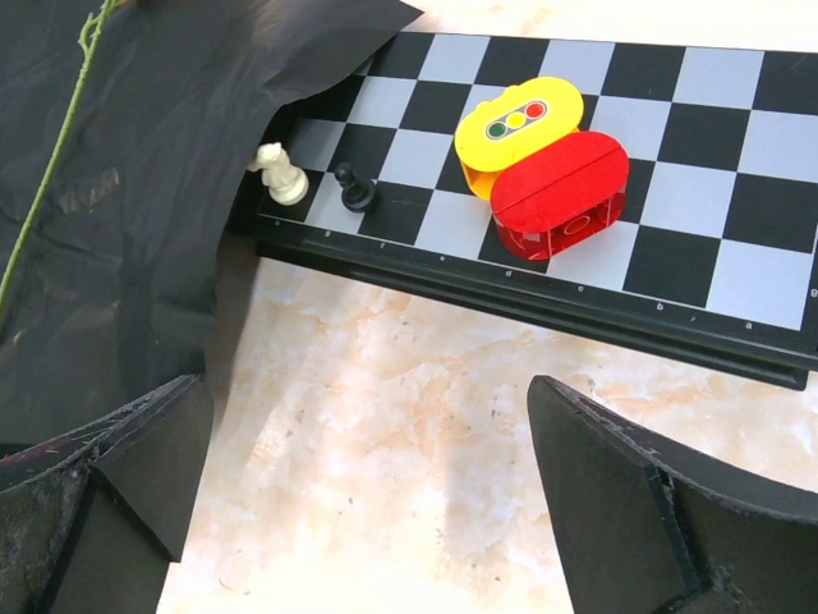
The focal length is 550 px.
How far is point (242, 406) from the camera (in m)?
0.347
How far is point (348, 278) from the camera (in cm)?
35.2
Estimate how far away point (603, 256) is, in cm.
26.8
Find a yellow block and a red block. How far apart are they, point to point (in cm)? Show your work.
Yellow block: pixel (517, 122), depth ≈ 26.8 cm
Red block: pixel (557, 192), depth ≈ 25.1 cm
Offset across the image ≈ 4.1 cm
Depth offset = 26.8 − 25.1 = 1.7 cm
Straight-line distance = √(offset across the image² + depth offset²) = √(4.1² + 1.7²) = 4.4 cm
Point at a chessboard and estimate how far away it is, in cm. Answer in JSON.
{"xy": [708, 284], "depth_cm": 24.9}
